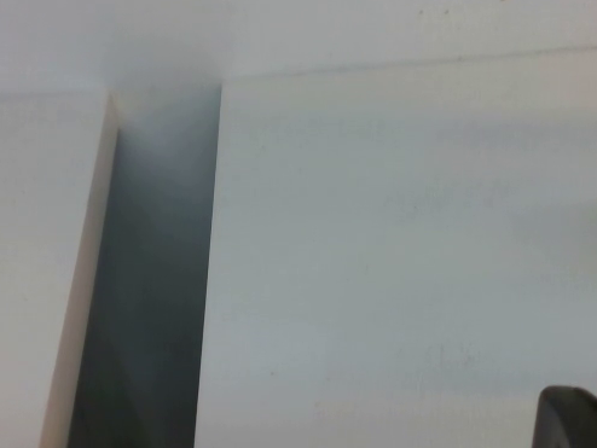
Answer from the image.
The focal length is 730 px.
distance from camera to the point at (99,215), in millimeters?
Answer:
503 millimeters or so.
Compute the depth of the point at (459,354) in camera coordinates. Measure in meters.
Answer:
The depth is 0.345 meters.
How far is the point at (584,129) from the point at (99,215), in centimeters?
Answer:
Somewhere around 33.4 centimeters.
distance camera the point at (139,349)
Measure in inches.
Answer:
It's roughly 31.2 inches from the lens.
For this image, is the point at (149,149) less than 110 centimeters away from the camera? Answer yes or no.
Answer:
Yes.
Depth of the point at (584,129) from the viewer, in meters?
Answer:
About 0.498 meters from the camera.
